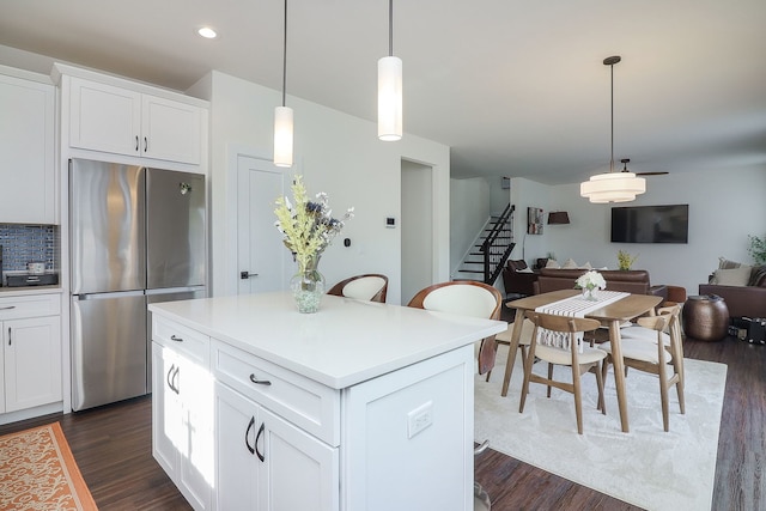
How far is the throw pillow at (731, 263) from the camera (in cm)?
647.7
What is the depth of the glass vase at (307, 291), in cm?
182.5
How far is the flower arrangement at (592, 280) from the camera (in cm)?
337.1
